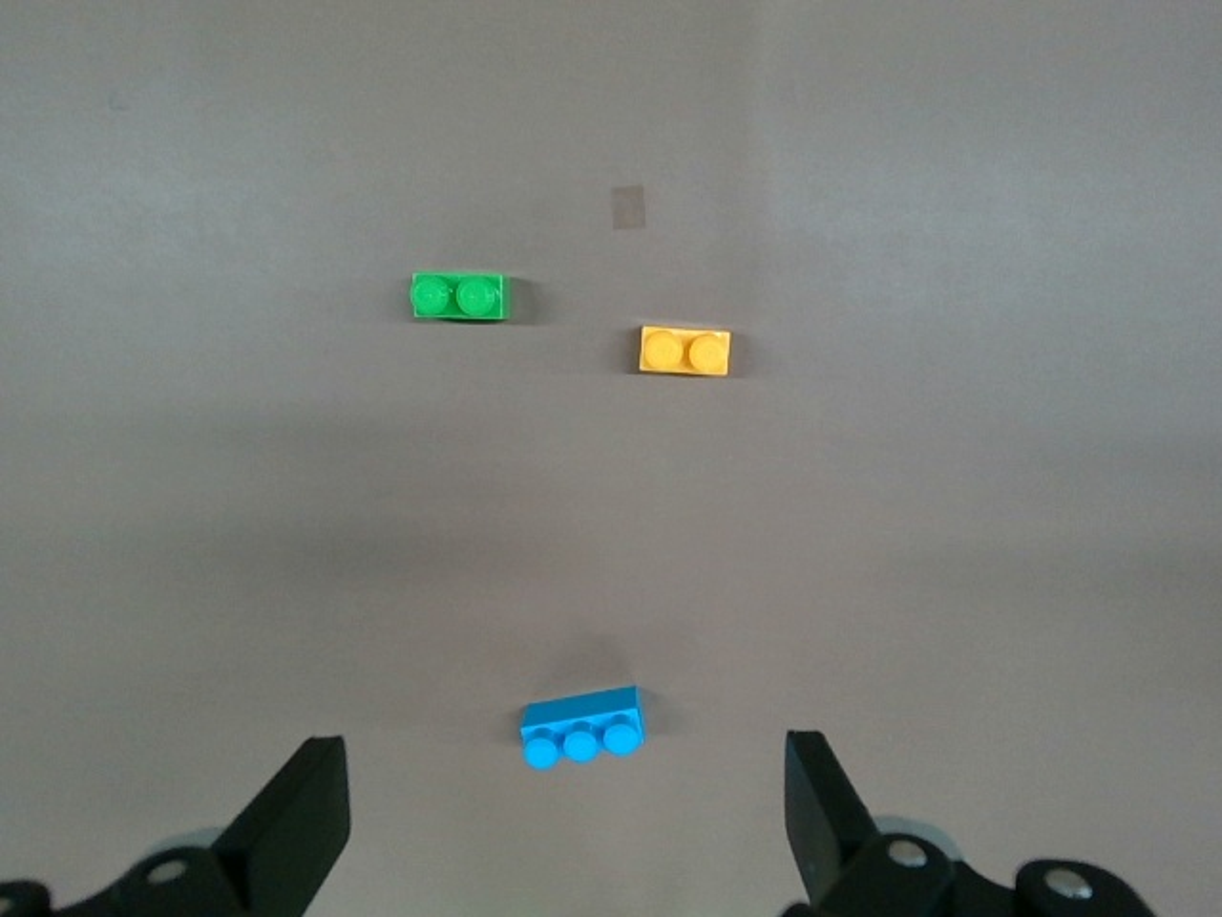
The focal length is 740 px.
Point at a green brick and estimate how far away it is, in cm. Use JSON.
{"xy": [468, 297], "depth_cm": 50.3}
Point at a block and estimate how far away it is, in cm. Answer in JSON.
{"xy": [579, 726], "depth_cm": 58.5}
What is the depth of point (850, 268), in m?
0.55
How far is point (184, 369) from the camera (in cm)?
56.6
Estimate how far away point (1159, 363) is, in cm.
55.7
